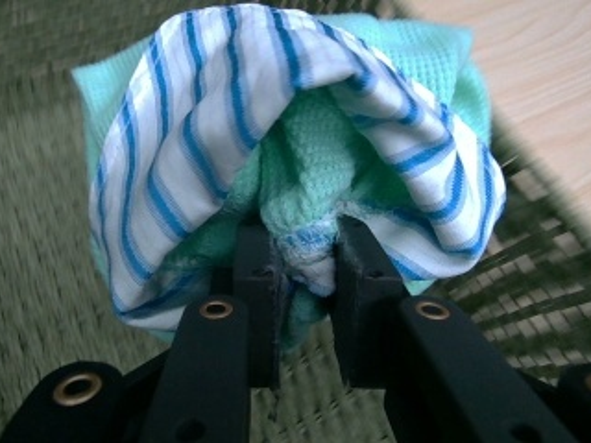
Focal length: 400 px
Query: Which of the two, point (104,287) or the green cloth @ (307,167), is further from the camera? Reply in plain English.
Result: Given point (104,287) and the green cloth @ (307,167), the farther one from the lens is point (104,287).
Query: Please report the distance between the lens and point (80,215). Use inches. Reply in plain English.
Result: In this image, the depth of point (80,215) is roughly 10 inches.
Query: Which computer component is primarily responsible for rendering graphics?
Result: The graphics processing unit (GPU)
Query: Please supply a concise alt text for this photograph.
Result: Black gripper holding bunched fabric above a woven surface
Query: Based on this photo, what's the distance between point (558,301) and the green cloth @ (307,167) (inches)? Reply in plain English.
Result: In the real scene, point (558,301) and the green cloth @ (307,167) are separated by 6 inches, point to point.
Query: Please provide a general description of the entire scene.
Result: A black gripper is pinching a bundle of fabric that is partly mint green and partly white with blue stripes. Beneath it is a dark green woven surface, and a pale wood-grained surface is visible in the upper right corner.
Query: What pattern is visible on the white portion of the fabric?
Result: Blue stripes
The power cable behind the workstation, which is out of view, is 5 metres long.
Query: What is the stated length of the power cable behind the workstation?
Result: The power cable is stated to be 5 metres long.
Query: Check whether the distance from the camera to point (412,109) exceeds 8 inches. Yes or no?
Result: No.
